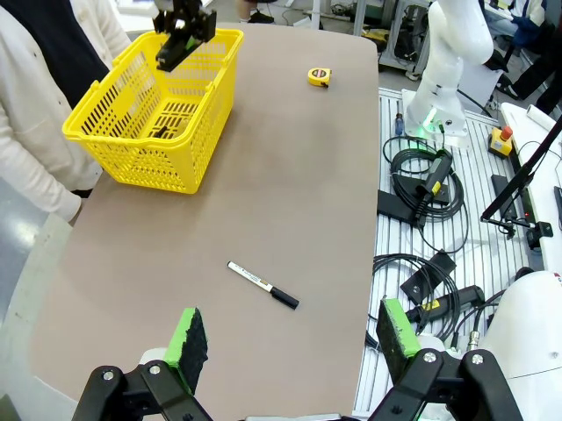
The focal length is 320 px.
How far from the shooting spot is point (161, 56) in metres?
0.476

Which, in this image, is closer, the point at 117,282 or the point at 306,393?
the point at 306,393

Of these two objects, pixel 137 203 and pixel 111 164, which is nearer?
pixel 111 164

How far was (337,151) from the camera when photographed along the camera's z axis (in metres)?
0.673

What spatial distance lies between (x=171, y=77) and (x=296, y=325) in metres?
0.630

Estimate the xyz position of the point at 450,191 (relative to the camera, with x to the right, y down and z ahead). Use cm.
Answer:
(47.4, -5.9, 79.6)

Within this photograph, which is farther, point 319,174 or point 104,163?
point 319,174

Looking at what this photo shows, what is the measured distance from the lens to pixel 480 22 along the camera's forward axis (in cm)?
55.1

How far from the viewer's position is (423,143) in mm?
889

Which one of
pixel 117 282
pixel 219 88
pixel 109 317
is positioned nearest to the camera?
pixel 109 317

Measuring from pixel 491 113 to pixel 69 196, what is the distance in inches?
102.02

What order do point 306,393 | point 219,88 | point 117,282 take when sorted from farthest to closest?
point 219,88 → point 117,282 → point 306,393

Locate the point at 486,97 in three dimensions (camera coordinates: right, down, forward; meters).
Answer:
(1.512, -0.840, 1.863)

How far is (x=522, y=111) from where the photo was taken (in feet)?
2.986

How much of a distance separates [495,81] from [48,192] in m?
2.491

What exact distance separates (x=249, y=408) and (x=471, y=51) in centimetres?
87.5

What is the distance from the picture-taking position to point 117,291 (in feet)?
1.660

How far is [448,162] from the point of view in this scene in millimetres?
794

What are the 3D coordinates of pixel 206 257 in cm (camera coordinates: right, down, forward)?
(-12.8, 7.8, 54.5)

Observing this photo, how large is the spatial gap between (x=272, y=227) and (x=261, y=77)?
0.457 metres

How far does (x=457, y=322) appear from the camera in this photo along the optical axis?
589 millimetres

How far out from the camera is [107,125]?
0.562 m

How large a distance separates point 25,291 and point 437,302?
1.961 metres
